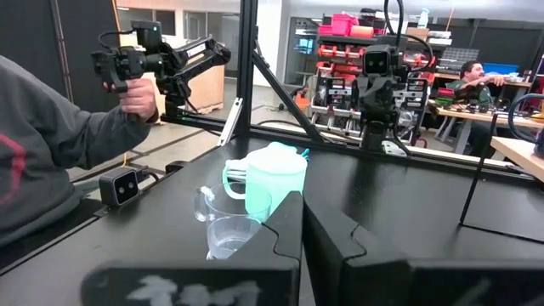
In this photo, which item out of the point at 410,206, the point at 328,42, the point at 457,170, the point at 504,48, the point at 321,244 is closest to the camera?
the point at 321,244

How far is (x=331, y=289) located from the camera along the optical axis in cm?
6.5

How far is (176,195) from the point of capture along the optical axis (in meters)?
0.457

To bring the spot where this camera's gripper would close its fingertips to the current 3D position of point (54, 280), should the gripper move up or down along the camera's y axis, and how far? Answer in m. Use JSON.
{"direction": "down", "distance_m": 0.111}

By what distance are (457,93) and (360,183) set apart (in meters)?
2.469

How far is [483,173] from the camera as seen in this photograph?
0.650 metres

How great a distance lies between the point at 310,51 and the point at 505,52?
8.269 ft

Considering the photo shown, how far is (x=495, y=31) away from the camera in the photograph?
3325mm

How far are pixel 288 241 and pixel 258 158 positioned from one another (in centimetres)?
33.6

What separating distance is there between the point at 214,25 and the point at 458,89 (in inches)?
136.44

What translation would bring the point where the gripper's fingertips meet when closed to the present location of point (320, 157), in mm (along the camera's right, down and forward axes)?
(104, -10, 568)

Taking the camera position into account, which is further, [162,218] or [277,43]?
[277,43]

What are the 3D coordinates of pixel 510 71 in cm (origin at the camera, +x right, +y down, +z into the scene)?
(290.2, -101.4, 334.5)

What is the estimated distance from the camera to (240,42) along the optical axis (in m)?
0.721

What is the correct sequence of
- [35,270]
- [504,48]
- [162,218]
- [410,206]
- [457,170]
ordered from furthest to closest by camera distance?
[504,48] → [457,170] → [410,206] → [162,218] → [35,270]

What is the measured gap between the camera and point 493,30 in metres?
3.330

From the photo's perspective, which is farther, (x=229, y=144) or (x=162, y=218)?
(x=229, y=144)

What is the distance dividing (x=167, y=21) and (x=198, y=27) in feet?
1.474

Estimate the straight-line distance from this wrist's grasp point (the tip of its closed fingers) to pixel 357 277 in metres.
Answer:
0.061

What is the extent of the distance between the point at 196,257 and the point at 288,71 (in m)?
4.517

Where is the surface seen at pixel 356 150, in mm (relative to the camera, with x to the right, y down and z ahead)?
(214, -9, 713)

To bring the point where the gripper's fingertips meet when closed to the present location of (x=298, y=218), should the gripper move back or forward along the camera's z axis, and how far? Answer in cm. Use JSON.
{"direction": "back", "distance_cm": 3.2}

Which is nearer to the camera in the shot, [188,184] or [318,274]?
[318,274]

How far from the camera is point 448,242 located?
39.9 centimetres

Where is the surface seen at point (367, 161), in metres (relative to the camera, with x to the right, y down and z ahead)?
(0.233, 0.017, 0.685)

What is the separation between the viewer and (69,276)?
0.934 ft

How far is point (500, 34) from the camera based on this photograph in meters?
3.317
